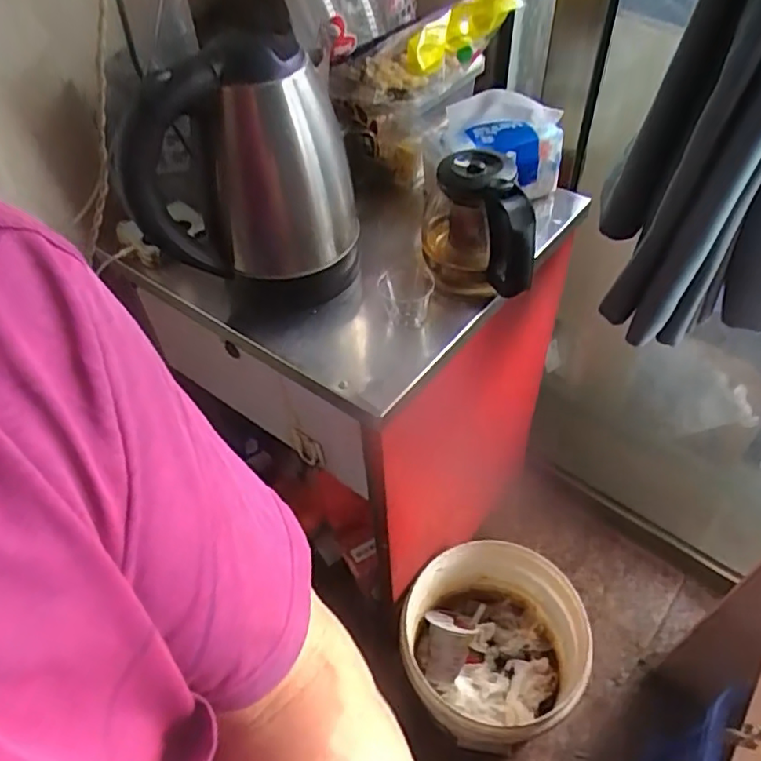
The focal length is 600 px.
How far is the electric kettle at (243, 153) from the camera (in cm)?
59.5
